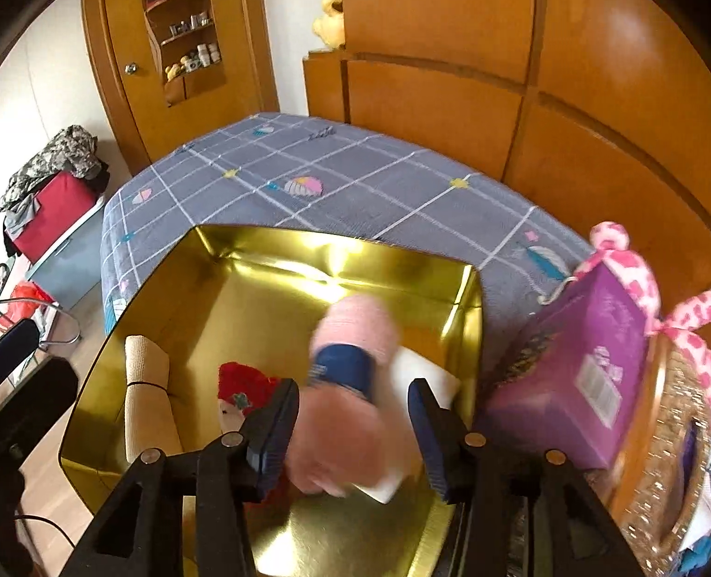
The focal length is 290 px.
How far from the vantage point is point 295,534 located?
0.13 metres

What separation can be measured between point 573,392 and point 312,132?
60.6 cm

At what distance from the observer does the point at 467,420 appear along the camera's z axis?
5.22 inches

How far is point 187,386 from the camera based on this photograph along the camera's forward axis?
203 mm

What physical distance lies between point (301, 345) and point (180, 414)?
12.2cm

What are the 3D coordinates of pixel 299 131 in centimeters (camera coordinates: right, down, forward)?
(-11.8, -33.8, 53.9)

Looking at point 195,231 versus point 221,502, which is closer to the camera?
point 221,502

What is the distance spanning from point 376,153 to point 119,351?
0.45 metres

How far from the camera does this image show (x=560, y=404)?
3.43 inches

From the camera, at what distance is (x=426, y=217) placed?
320 millimetres

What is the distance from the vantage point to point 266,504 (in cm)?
14.5

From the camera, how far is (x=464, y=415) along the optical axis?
0.14 metres

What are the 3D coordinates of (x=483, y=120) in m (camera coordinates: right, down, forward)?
(0.198, -0.266, 0.358)

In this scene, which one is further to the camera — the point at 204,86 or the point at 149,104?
the point at 204,86

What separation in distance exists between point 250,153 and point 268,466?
21.99 inches

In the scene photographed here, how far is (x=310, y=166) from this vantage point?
0.42 meters

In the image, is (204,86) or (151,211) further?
(204,86)

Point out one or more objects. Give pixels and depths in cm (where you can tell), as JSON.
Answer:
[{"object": "blue band", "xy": [343, 368]}, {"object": "black band", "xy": [149, 383]}, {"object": "purple box", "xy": [582, 369], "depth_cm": 9.4}, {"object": "open gold tin", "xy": [341, 244], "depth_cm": 23.5}, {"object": "pink-and-white plush", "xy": [637, 272]}]
